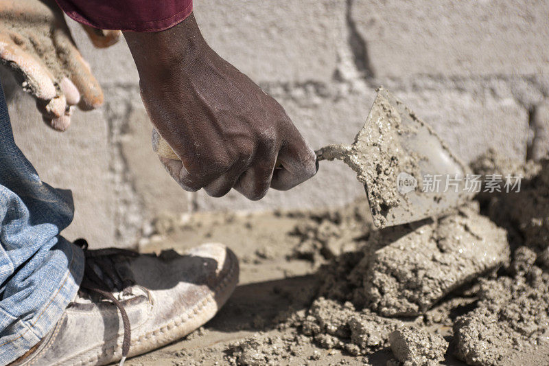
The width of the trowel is 99 mm.
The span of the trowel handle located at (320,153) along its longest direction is 149 mm.
